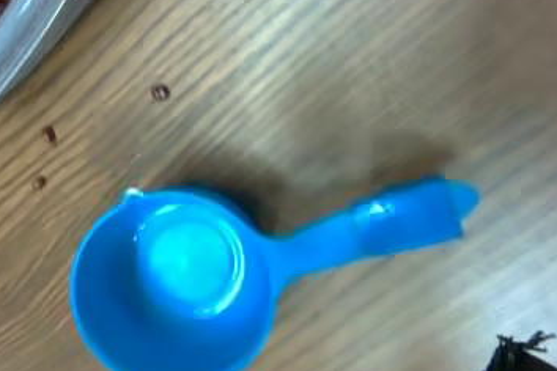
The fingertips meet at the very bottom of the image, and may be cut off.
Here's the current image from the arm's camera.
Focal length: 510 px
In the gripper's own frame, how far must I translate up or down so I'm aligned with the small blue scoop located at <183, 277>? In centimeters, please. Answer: It's 8.6 centimeters down.
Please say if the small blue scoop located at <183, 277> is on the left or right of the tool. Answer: I'd say left.
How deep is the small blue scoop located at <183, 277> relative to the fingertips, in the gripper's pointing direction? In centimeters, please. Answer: 15.3 centimeters more.
